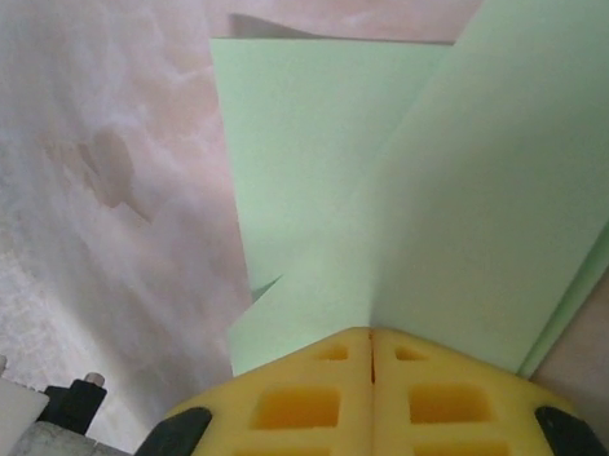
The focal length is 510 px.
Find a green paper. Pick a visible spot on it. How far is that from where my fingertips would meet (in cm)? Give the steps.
Where the fingertips would meet: at (372, 353), depth ≈ 9.3 cm
Green paper: at (459, 246), depth ≈ 7.3 cm
Forward = object depth − fingertip depth = 7.3 − 9.3 = -2.0 cm
Right of the fingertips ≈ 1.2 cm
Down from the fingertips ≈ -2.3 cm
Distance = √(forward² + right² + down²) = √((-2.0)² + 1.2² + (-2.3)²) = 3.3 cm
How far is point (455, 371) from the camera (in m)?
0.073
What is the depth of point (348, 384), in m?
0.070
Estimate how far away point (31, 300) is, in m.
0.288
